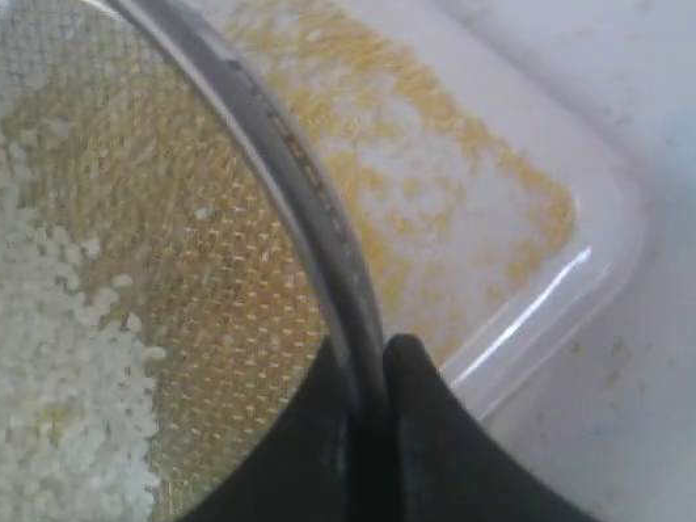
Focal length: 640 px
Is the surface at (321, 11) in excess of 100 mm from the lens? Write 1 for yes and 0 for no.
1
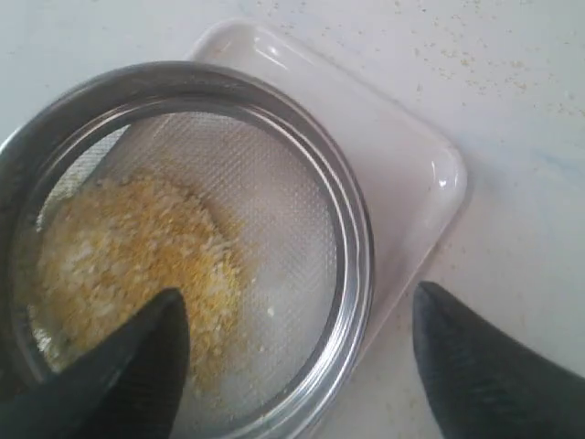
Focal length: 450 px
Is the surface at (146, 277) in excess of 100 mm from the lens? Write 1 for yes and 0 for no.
1
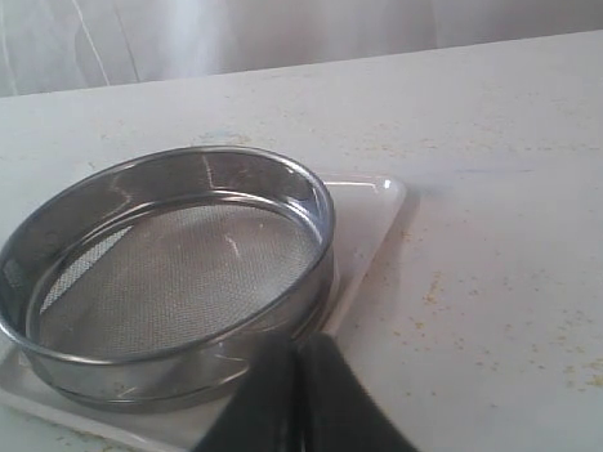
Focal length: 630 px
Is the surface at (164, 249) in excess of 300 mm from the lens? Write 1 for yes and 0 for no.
1
